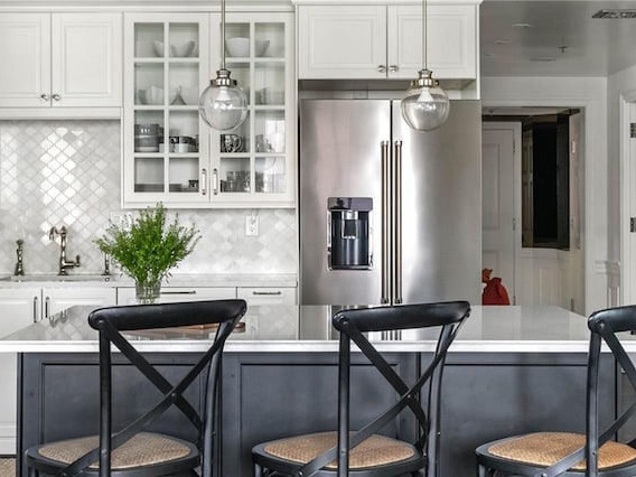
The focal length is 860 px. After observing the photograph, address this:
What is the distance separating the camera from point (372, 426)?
215 cm

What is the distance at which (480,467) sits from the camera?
7.90ft

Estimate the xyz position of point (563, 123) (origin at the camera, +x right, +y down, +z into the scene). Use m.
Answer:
(2.40, -1.12, 8.37)

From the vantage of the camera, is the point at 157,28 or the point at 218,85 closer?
the point at 218,85

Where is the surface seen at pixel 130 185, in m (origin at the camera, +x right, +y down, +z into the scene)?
(-1.06, -0.30, 4.87)

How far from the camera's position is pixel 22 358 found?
2747 millimetres

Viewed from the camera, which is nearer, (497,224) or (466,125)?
(466,125)

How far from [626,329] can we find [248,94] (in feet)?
10.5

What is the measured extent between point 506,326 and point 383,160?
1829 millimetres

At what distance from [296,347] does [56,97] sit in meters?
2.87

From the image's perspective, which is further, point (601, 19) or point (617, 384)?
point (601, 19)

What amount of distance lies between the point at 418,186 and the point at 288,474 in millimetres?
2595

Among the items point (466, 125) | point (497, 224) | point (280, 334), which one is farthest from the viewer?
point (497, 224)

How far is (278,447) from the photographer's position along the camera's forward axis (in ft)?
7.65

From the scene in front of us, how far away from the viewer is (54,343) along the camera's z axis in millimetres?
2617

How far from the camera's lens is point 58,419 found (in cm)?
278

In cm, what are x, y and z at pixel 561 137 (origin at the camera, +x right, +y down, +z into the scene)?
(240, -100, 844)

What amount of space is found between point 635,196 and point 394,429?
4635mm

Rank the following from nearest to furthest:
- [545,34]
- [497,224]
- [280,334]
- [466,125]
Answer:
1. [280,334]
2. [466,125]
3. [545,34]
4. [497,224]

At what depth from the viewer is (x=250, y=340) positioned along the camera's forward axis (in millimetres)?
2629

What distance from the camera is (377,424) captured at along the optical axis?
215 cm

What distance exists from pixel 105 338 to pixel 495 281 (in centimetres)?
477

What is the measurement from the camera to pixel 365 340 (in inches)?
81.6
